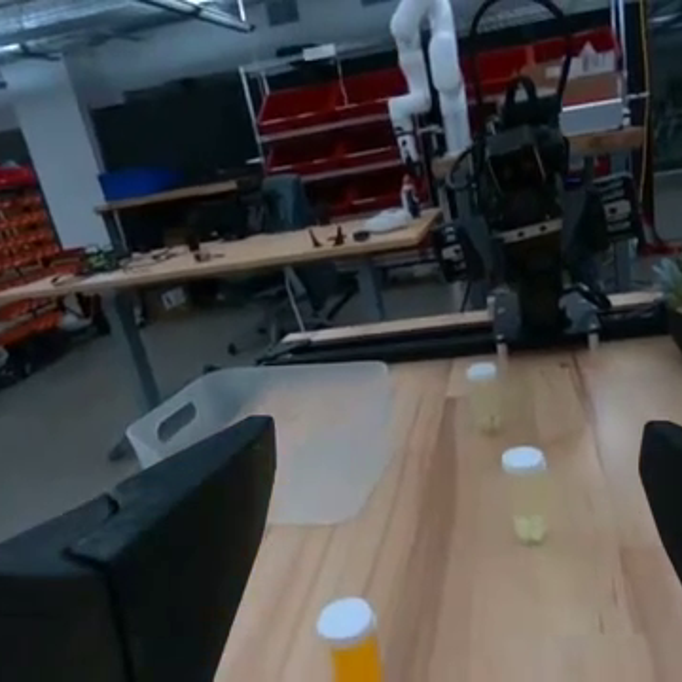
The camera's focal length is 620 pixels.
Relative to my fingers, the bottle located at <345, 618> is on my left.
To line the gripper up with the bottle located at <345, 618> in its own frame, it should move 1.7 inches left and 6.3 inches down.
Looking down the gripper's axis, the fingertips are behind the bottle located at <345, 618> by 5.0 inches.
